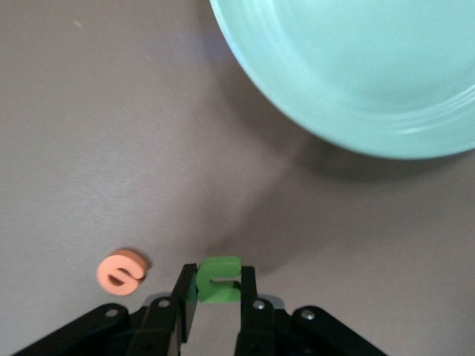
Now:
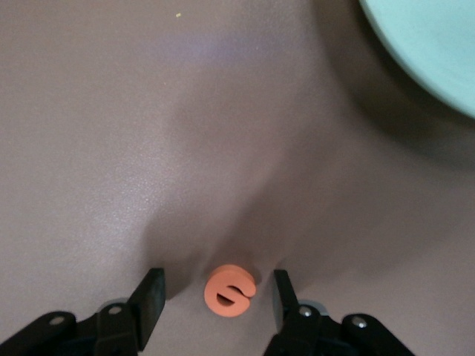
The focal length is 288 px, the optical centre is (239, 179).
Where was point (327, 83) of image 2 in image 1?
[211, 91]
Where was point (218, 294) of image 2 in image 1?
[109, 275]
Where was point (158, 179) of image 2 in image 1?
[58, 169]
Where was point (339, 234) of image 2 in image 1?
[221, 229]
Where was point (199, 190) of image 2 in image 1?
[95, 181]
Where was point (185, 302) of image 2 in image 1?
[83, 281]
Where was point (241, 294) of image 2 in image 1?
[129, 276]
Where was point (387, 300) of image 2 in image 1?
[265, 289]
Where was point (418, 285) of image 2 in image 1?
[293, 278]
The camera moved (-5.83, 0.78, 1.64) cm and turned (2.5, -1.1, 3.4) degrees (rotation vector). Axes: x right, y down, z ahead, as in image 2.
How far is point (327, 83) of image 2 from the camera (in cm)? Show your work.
Same point in image 1: (211, 91)
Lens distortion: small
Corrected for the turn = (211, 91) rotated by (-2.5, 1.1, -3.4) degrees = (212, 106)
Shift in x = 212 - 327 = -115 px
Pixels from centre = 212 - 239 = -27 px
Depth = (focal length × move right - pixels from centre × move ahead) / shift = (288 × (-5.83) - (-27) × 1.64) / (-115) = (-1679.04 - (-44.28)) / (-115) = -1634.76 / (-115) = 14.2 cm
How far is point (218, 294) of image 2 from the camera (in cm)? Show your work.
Same point in image 1: (109, 275)
Lens distortion: small
Corrected for the turn = (109, 275) rotated by (-2.5, 1.1, -3.4) degrees = (120, 296)
Shift in x = 120 - 218 = -98 px
Pixels from centre = 120 - 239 = -119 px
Depth = (focal length × move right - pixels from centre × move ahead) / shift = (288 × (-5.83) - (-119) × 1.64) / (-98) = (-1679.04 - (-195.16)) / (-98) = -1483.88 / (-98) = 15.1 cm
